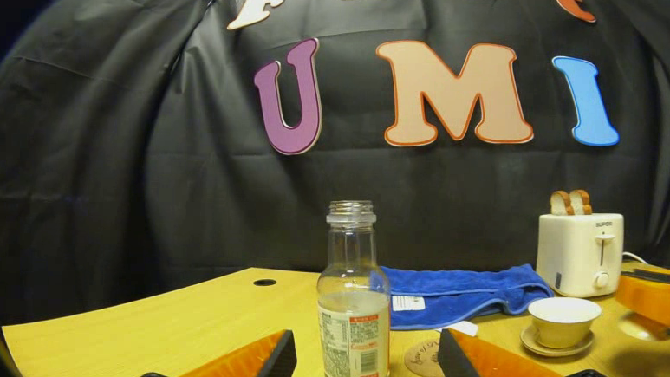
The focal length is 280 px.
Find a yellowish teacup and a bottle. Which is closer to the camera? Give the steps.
Yellowish teacup: at (564, 315), depth ≈ 22.8 cm
Bottle: at (353, 285), depth ≈ 20.0 cm
Comparison: 20.0 < 22.8
Closer to the camera: bottle
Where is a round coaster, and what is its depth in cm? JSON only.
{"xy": [422, 354], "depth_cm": 28.0}
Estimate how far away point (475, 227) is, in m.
0.572
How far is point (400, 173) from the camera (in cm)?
60.3
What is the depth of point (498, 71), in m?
0.514
